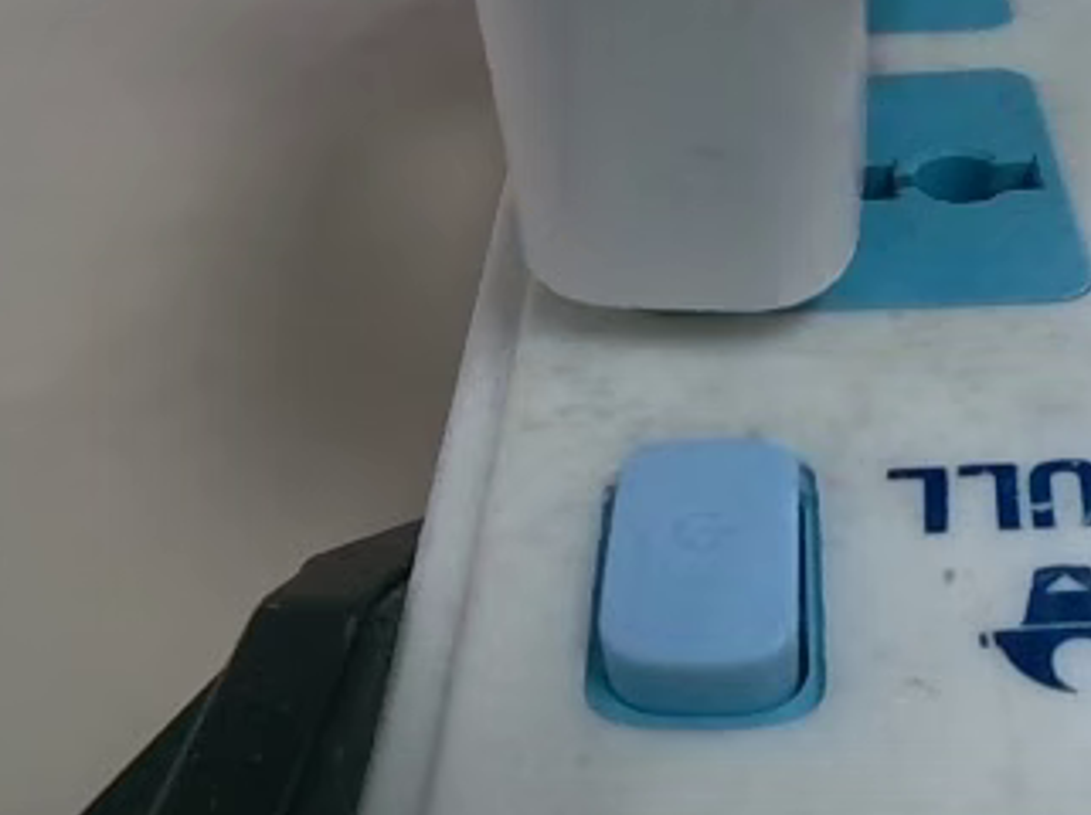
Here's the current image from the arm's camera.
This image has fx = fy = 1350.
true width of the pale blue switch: 1 cm
